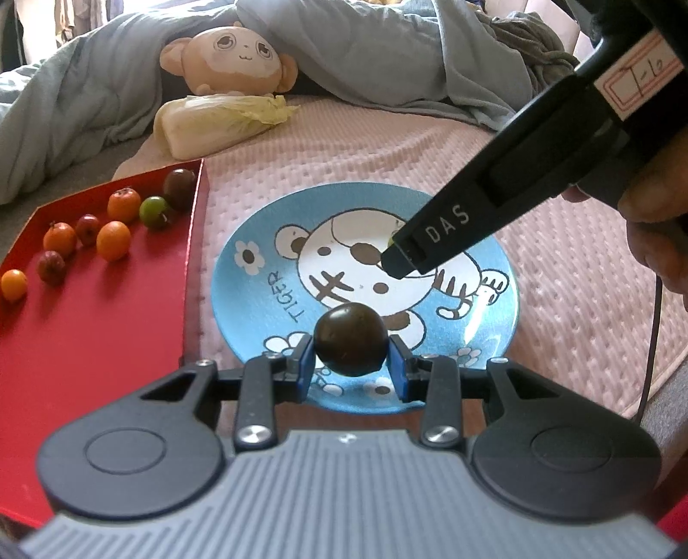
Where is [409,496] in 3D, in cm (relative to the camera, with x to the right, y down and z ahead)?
(1.0, 3.7, 4.1)

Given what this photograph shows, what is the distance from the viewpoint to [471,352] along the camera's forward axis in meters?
0.178

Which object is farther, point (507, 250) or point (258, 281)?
point (507, 250)

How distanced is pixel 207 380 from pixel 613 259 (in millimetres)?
373

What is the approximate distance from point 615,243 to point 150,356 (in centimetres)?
46.3

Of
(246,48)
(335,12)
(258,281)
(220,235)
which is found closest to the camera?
(258,281)

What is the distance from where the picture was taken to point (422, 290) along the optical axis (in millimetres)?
226

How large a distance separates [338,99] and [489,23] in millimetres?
379

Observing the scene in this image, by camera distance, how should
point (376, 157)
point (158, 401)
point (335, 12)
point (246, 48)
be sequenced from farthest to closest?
point (335, 12) → point (246, 48) → point (376, 157) → point (158, 401)

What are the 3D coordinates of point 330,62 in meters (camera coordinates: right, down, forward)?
(-0.032, -0.346, 0.473)

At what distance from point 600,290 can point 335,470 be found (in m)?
0.296

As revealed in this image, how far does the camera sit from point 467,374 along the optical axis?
0.314ft

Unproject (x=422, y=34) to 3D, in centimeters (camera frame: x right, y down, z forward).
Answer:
(14.1, -44.2, 48.9)

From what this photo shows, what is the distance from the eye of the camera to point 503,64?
18.63 inches

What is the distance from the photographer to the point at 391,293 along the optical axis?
8.79 inches

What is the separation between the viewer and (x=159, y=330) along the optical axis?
0.612 feet

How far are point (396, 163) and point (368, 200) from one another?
0.111 meters

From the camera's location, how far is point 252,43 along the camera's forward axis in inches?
16.28

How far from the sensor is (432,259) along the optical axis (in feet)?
0.330

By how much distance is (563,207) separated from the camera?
32.0 cm

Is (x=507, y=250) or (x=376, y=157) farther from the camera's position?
(x=376, y=157)

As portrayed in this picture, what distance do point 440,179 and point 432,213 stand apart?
0.944 ft

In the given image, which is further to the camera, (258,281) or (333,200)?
(333,200)
